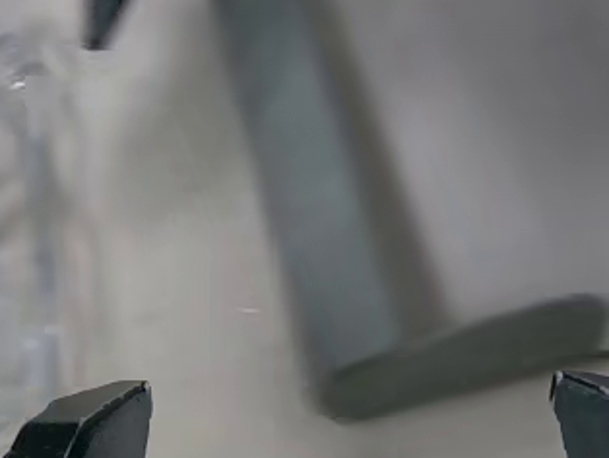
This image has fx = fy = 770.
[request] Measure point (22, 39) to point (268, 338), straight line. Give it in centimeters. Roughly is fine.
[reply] about 11 centimeters
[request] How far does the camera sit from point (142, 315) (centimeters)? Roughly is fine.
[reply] about 16 centimeters
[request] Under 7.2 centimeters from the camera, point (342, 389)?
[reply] no
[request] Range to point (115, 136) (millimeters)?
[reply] about 185 millimeters
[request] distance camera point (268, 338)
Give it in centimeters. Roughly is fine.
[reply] about 15 centimeters
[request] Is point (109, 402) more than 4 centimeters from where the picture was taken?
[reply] yes
